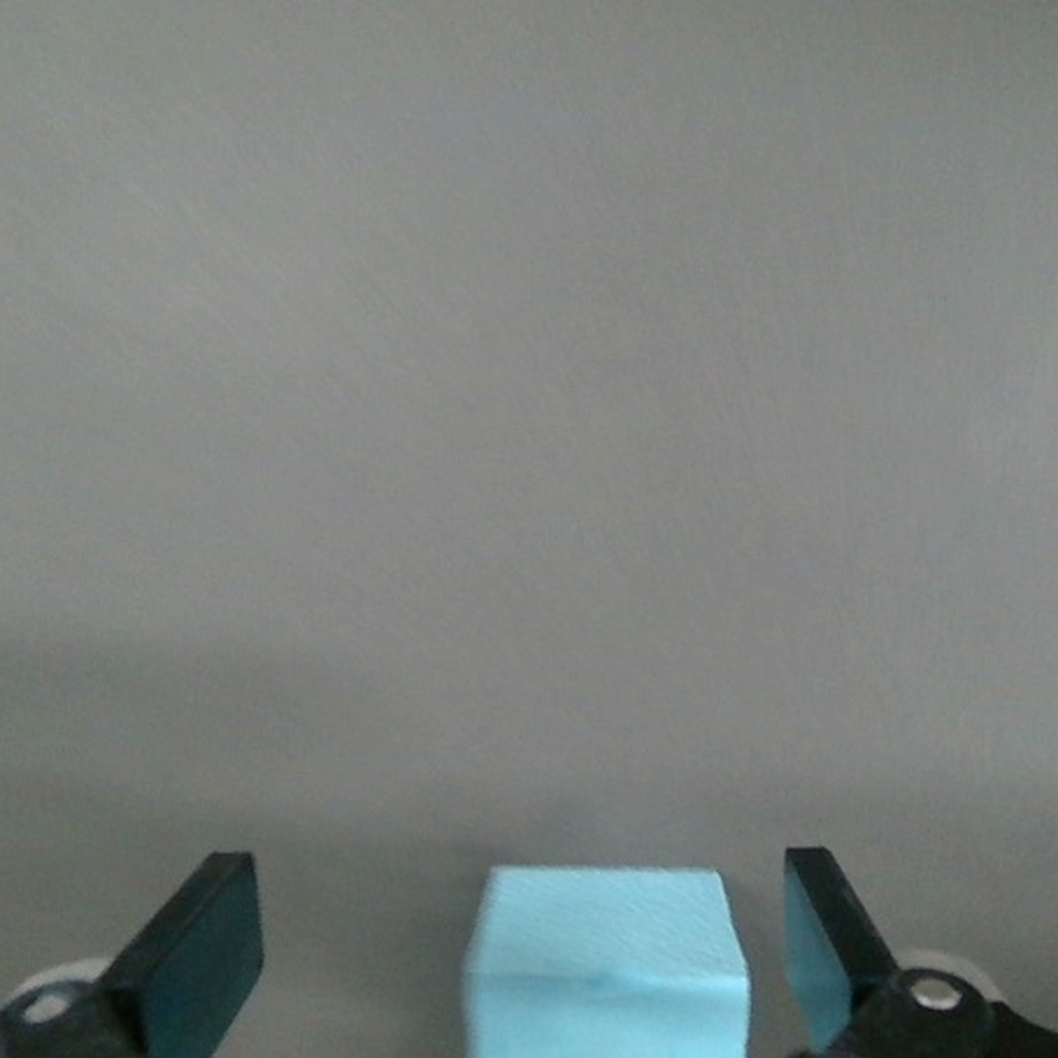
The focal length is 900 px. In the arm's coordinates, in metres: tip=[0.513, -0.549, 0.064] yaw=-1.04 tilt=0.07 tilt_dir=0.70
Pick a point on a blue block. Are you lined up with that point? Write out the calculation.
Blue block: pixel (603, 991)
Where the gripper would land: (546, 803)
Offset right in the image ≈ 0.014 m
Offset up in the image ≈ -0.025 m
Image right, in the arm's axes = (cos(yaw), sin(yaw)) = (cos(-1.04), sin(-1.04)) = (0.506, -0.862)
Image up, in the arm's axes = (-sin(yaw), cos(yaw)) = (0.862, 0.506)
Move = offset right × image right + offset up × image up = 0.014 × (0.506, -0.862) + (-0.025) × (0.862, 0.506) = (-0.014, -0.025) m
New position = tip + move = (0.513, -0.549) + (-0.014, -0.025) = (0.499, -0.574) m
Length of the move = √((-0.014)² + (-0.025)²) = 0.029 m
Lined up (within 0.02 m)? 0.029 ≥ 0.02, so no
